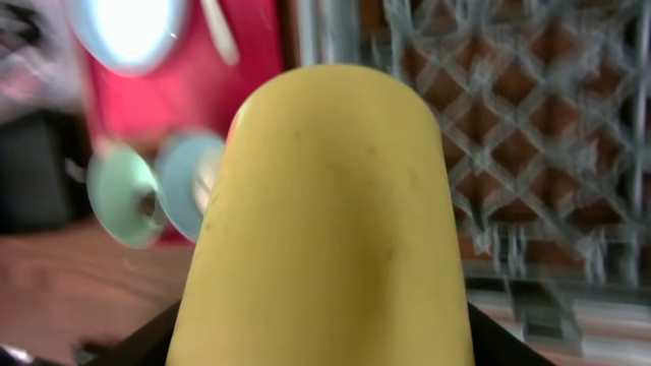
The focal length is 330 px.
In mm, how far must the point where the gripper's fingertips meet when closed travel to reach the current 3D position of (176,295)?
421

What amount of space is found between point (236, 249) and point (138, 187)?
0.434 metres

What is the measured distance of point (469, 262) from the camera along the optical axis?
28.7 centimetres

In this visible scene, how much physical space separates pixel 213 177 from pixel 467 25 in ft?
0.967

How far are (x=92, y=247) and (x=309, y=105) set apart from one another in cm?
56.9

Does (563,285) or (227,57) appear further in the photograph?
(227,57)

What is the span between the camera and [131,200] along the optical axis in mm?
434

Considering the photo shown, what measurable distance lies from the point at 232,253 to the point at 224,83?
1.130 ft

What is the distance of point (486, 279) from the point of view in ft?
0.917

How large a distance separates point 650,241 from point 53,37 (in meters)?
0.704

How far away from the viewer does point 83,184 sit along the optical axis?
48.0cm

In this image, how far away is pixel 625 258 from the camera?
0.243 m

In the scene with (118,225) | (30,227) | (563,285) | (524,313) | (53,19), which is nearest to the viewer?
(524,313)

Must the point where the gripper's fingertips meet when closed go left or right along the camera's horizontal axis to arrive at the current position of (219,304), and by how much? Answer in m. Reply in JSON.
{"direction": "left", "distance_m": 0.019}

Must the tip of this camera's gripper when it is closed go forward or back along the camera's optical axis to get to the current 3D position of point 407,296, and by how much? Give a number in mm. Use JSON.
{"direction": "back", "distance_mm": 34}

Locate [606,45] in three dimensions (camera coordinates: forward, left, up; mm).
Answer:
(234, -203, 98)

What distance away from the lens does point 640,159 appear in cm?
23.2

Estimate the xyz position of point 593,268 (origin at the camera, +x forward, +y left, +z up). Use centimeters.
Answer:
(25.2, -20.9, -6.7)

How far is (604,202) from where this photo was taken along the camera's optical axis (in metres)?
0.243

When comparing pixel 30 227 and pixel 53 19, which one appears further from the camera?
pixel 30 227

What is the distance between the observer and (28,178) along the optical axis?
1.641ft

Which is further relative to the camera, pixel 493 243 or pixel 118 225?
pixel 118 225

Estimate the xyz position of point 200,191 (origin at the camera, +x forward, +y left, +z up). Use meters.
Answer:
(0.388, 0.142, -0.012)

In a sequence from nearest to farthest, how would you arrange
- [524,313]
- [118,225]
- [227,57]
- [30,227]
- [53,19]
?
[524,313], [227,57], [118,225], [53,19], [30,227]

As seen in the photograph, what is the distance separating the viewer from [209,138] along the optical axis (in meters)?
0.366

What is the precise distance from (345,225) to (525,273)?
274mm

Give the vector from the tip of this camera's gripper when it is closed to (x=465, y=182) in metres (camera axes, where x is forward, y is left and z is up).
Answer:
(0.186, -0.122, 0.034)
